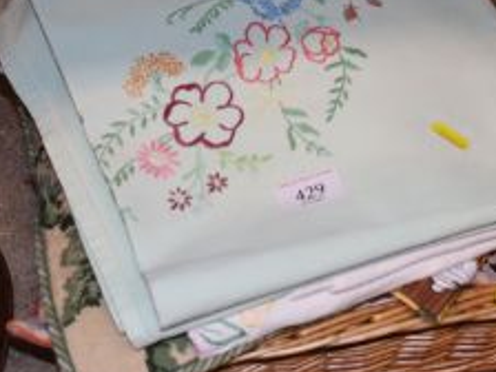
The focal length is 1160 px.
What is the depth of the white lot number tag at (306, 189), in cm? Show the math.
Edge pixels: (279, 199), (342, 180)
Real size ≈ 4.6 cm
Apparent size = √((342 - 279)² + (199 - 180)²) = 66 px
Distance from the camera = focal length · real size / apparent size = 1160 · 4.6 / 66 = 80.8 cm
